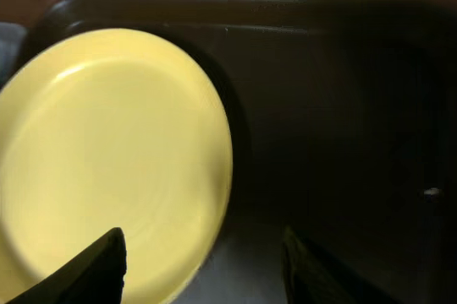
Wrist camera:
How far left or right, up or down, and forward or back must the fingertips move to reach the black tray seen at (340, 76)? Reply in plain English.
The three-part move needed to put the fingertips on the black tray is 0.082 m to the right, 0.045 m up and 0.090 m forward.

